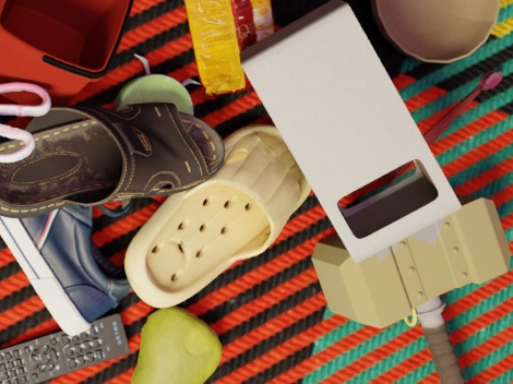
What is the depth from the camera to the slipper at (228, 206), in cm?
102.6
